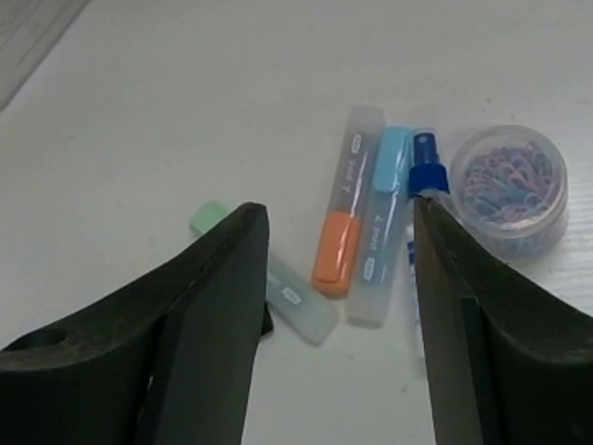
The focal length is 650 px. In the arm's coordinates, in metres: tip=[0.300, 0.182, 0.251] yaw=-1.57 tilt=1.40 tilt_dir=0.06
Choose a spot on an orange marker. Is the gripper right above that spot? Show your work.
Orange marker: pixel (335, 256)
Going straight down, the gripper lands at: (484, 371)
Error right in the picture ≈ -0.077 m
Error up in the picture ≈ 0.064 m
Picture right, in the arm's axes = (cos(yaw), sin(yaw)) = (cos(-1.57), sin(-1.57)) = (0.001, -1.000)
Picture up, in the arm's axes = (-sin(yaw), cos(yaw)) = (1.000, 0.001)
Move = error right * picture right + error up * picture up = -0.077 * (0.001, -1.000) + 0.064 * (1.000, 0.001) = (0.064, 0.077) m
New position = tip + move = (0.300, 0.182) + (0.064, 0.077) = (0.364, 0.259) m
Distance to move = sqrt(0.064^2 + 0.077^2) = 0.100 m
Lined up (within 0.02 m)? 0.100 >= 0.02, so no
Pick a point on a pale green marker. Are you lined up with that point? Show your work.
Pale green marker: pixel (291, 298)
Going straight down, the gripper lands at: (484, 371)
Error right in the picture ≈ -0.105 m
Error up in the picture ≈ 0.044 m
Picture right, in the arm's axes = (cos(yaw), sin(yaw)) = (cos(-1.57), sin(-1.57)) = (0.001, -1.000)
Picture up, in the arm's axes = (-sin(yaw), cos(yaw)) = (1.000, 0.001)
Move = error right * picture right + error up * picture up = -0.105 * (0.001, -1.000) + 0.044 * (1.000, 0.001) = (0.044, 0.105) m
New position = tip + move = (0.300, 0.182) + (0.044, 0.105) = (0.344, 0.287) m
Distance to move = sqrt(0.044^2 + 0.105^2) = 0.114 m
Lined up (within 0.02 m)? 0.114 >= 0.02, so no
